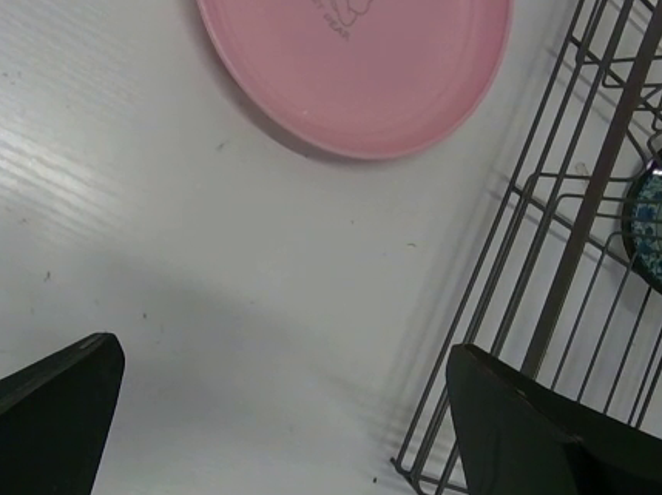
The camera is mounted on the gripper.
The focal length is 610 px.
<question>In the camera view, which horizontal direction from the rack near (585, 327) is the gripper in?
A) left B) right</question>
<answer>A) left</answer>
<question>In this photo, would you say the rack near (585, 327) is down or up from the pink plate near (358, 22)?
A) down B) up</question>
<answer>A) down</answer>
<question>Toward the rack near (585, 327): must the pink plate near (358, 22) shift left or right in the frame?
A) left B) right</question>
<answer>B) right</answer>
